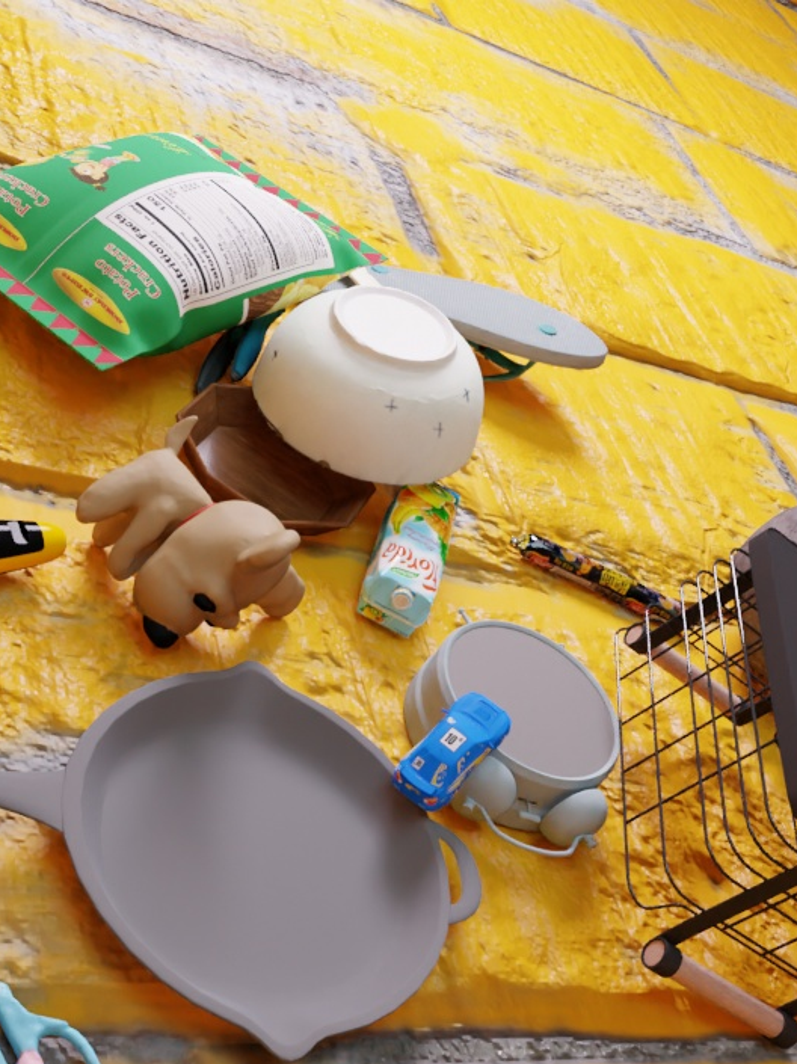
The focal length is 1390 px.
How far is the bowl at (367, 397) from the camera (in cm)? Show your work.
Opposite edges: (251, 385), (484, 385)
Actual size ~ 14.9 cm
Size in the image = 484 - 251 = 233 px
Distance from the camera = focal length * actual size / size in the image = 1390 * 14.9 / 233 = 88.9 cm
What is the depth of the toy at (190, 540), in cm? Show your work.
Opposite edges: (169, 430), (297, 606)
Actual size ~ 11.4 cm
Size in the image = sqrt((297 - 169)**2 + (606 - 430)**2) = 218 px
Distance from the camera = focal length * actual size / size in the image = 1390 * 11.4 / 218 = 72.7 cm
